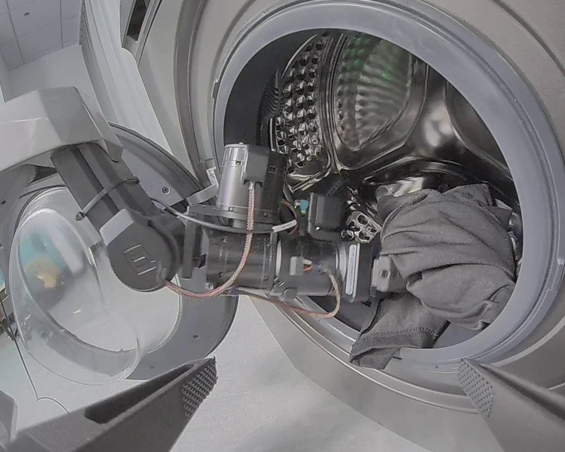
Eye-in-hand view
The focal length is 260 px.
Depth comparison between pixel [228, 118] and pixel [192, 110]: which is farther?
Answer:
pixel [192, 110]
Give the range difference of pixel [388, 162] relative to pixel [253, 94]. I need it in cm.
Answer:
22.2
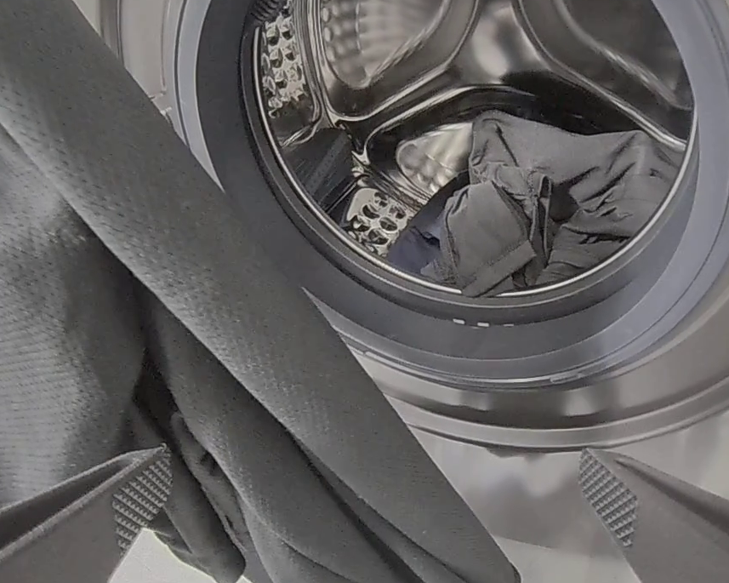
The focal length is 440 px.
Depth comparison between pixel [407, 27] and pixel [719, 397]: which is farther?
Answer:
pixel [407, 27]
